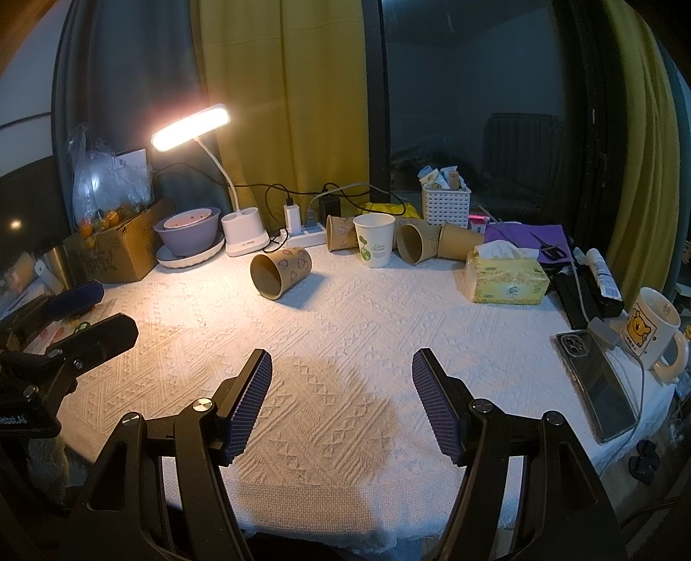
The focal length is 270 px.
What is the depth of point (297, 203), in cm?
57.2
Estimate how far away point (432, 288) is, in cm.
39.5
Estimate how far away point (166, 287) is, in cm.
43.5
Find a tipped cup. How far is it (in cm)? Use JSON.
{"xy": [281, 273], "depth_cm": 37.0}
